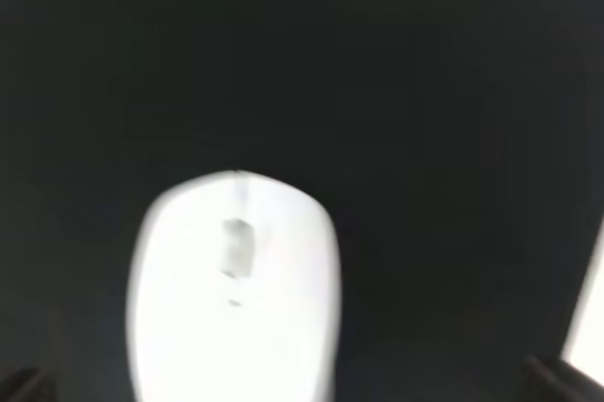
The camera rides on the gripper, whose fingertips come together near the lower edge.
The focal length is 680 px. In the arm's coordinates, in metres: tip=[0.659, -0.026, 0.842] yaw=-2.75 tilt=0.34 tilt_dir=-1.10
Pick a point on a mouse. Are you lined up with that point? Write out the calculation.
Mouse: pixel (233, 317)
Spot straight below the gripper: (272, 297)
Offset right in the picture ≈ -0.013 m
Offset up in the picture ≈ -0.007 m
Picture right, in the arm's axes = (cos(yaw), sin(yaw)) = (cos(-2.75), sin(-2.75)) = (-0.924, -0.382)
Picture up, in the arm's axes = (-sin(yaw), cos(yaw)) = (0.382, -0.924)
Move = offset right × picture right + offset up × picture up = -0.013 × (-0.924, -0.382) + (-0.007) × (0.382, -0.924) = (0.009, 0.011) m
Target = tip + move = (0.659, -0.026) + (0.009, 0.011) = (0.668, -0.015) m
Distance to move = √(0.009² + 0.011²) = 0.014 m
Lined up (within 0.02 m)? 0.014 < 0.02, so yes
